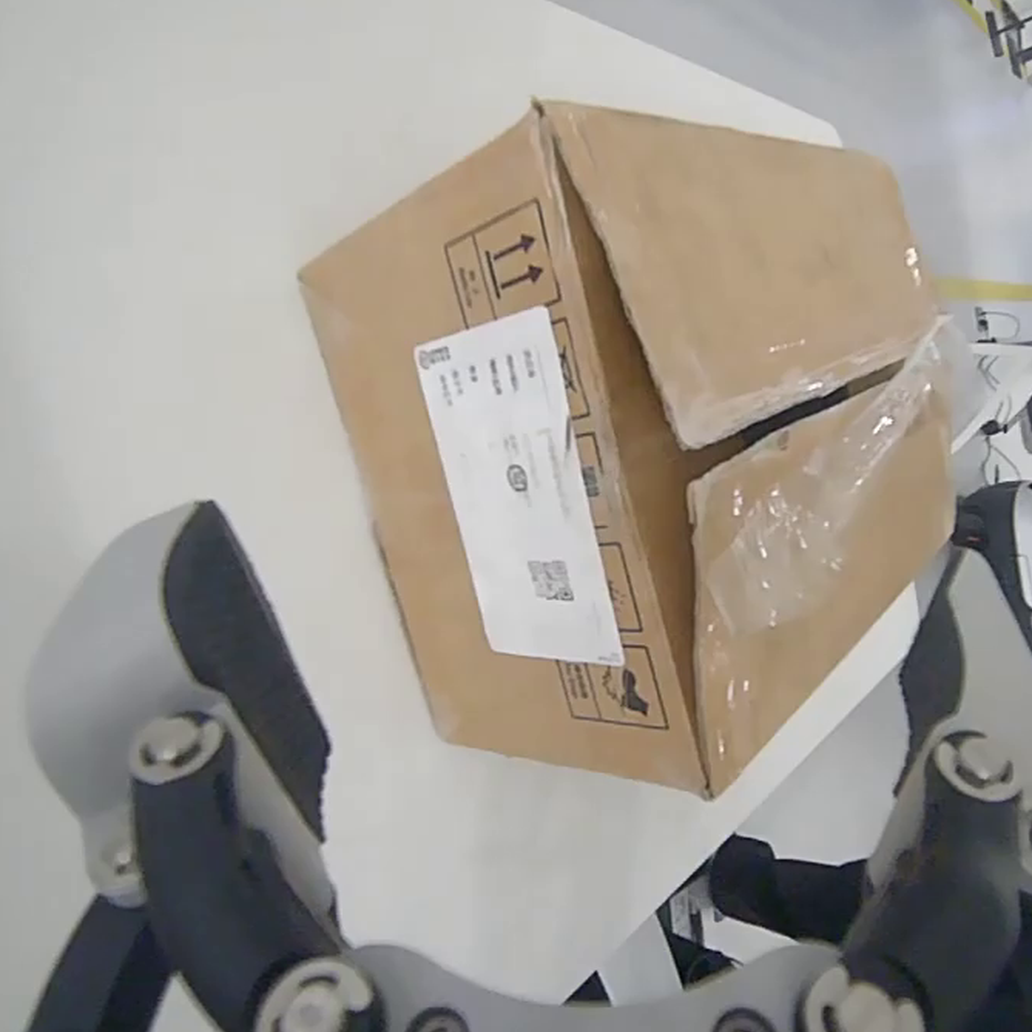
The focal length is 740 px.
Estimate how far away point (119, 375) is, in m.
0.277
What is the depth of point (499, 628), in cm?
30.3
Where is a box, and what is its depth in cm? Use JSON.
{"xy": [553, 337], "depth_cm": 24.0}
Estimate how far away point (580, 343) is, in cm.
23.5
